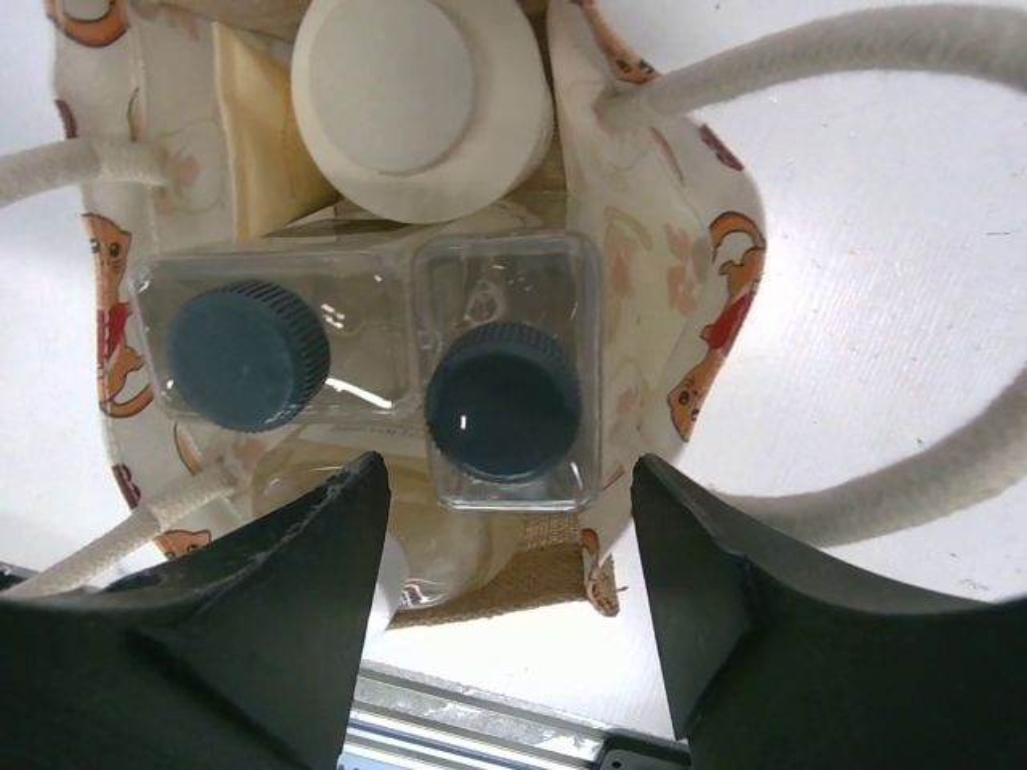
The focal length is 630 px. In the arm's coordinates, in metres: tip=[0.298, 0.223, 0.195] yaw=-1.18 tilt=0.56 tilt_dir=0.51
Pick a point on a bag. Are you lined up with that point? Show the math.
Bag: at (658, 191)
Going straight down, the gripper lands at: (509, 463)
Offset right in the image ≈ 0.039 m
Offset up in the image ≈ 0.061 m
Image right, in the arm's axes = (cos(yaw), sin(yaw)) = (cos(-1.18), sin(-1.18)) = (0.381, -0.925)
Image up, in the arm's axes = (-sin(yaw), cos(yaw)) = (0.925, 0.381)
Move = offset right * image right + offset up * image up = 0.039 * (0.381, -0.925) + 0.061 * (0.925, 0.381) = (0.071, -0.013) m
Target = tip + move = (0.298, 0.223) + (0.071, -0.013) = (0.369, 0.210) m
Length of the move = sqrt(0.071^2 + (-0.013)^2) = 0.072 m
Lined up (within 0.02 m)? 0.072 >= 0.02, so no
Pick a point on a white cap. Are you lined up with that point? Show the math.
White cap: at (422, 103)
Going straight down, the gripper lands at: (509, 463)
Offset right in the image ≈ -0.022 m
Offset up in the image ≈ 0.080 m
Image right, in the arm's axes = (cos(yaw), sin(yaw)) = (cos(-1.18), sin(-1.18)) = (0.381, -0.925)
Image up, in the arm's axes = (-sin(yaw), cos(yaw)) = (0.925, 0.381)
Move = offset right * image right + offset up * image up = -0.022 * (0.381, -0.925) + 0.080 * (0.925, 0.381) = (0.066, 0.051) m
Target = tip + move = (0.298, 0.223) + (0.066, 0.051) = (0.364, 0.274) m
Length of the move = sqrt(0.066^2 + 0.051^2) = 0.083 m
Lined up (within 0.02 m)? 0.083 >= 0.02, so no
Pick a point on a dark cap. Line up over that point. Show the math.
Dark cap: at (247, 345)
Going straight down, the gripper lands at: (509, 463)
Offset right in the image ≈ -0.059 m
Offset up in the image ≈ 0.028 m
Image right, in the arm's axes = (cos(yaw), sin(yaw)) = (cos(-1.18), sin(-1.18)) = (0.381, -0.925)
Image up, in the arm's axes = (-sin(yaw), cos(yaw)) = (0.925, 0.381)
Move = offset right * image right + offset up * image up = -0.059 * (0.381, -0.925) + 0.028 * (0.925, 0.381) = (0.003, 0.065) m
Target = tip + move = (0.298, 0.223) + (0.003, 0.065) = (0.301, 0.288) m
Length of the move = sqrt(0.003^2 + 0.065^2) = 0.065 m
Lined up before moving (within 0.02 m)? 0.065 >= 0.02, so no
